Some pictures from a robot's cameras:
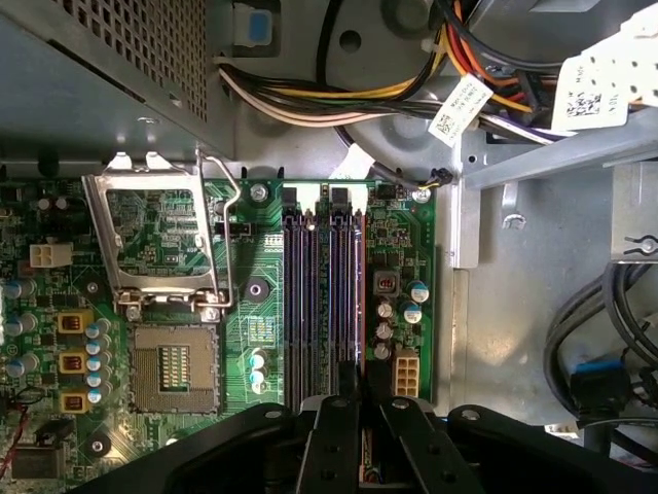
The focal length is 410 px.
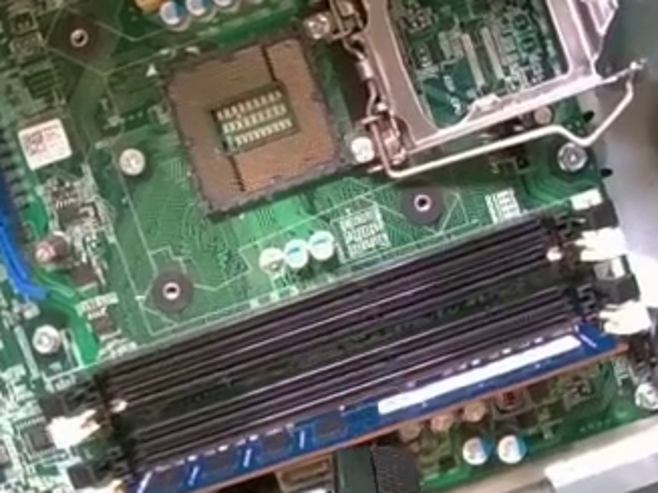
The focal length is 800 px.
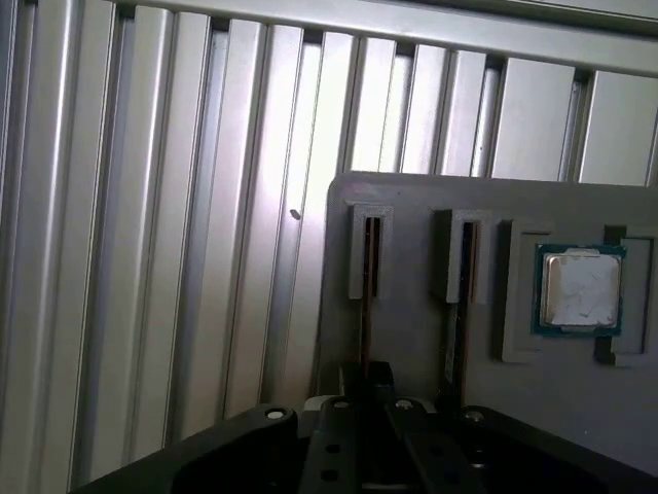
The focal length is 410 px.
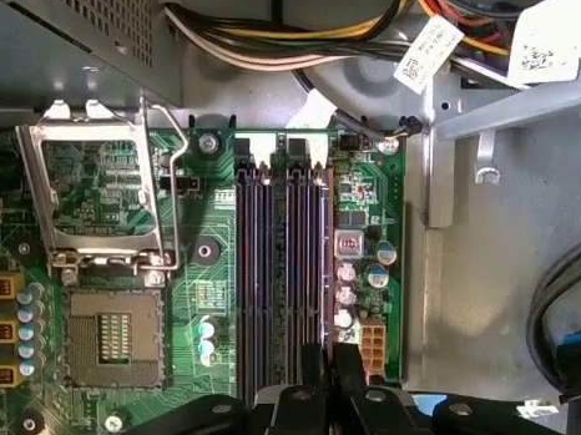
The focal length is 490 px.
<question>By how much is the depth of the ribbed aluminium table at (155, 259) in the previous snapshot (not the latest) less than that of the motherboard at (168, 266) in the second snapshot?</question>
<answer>5.3 centimetres</answer>
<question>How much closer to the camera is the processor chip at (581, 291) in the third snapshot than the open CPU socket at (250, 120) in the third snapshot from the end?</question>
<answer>6.3 centimetres</answer>
